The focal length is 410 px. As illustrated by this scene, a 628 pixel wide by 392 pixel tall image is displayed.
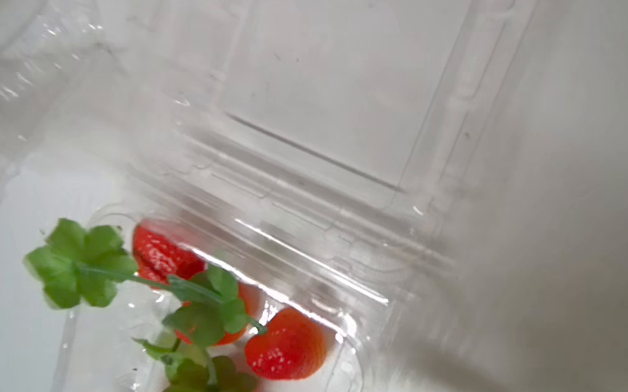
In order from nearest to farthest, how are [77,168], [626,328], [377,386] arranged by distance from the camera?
[626,328], [377,386], [77,168]

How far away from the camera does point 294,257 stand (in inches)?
5.61

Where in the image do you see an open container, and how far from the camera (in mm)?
(351, 48), 134 mm

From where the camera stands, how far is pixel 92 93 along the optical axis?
166 millimetres

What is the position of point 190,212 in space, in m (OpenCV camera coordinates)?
(-0.045, 0.006, 0.154)

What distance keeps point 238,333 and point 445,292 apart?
0.237ft

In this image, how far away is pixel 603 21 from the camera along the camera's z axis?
0.370 ft

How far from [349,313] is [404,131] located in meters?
0.06

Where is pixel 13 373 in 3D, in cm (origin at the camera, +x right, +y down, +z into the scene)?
(-13.9, 7.8, 19.0)

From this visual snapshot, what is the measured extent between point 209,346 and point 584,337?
12.2 centimetres

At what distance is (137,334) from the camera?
165 mm

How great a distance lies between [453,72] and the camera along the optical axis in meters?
0.12

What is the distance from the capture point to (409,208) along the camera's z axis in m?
0.13

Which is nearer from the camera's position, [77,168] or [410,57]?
[410,57]

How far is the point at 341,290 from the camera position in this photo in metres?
0.14

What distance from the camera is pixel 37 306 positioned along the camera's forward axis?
0.598 feet

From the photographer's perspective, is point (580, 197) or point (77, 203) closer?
point (580, 197)
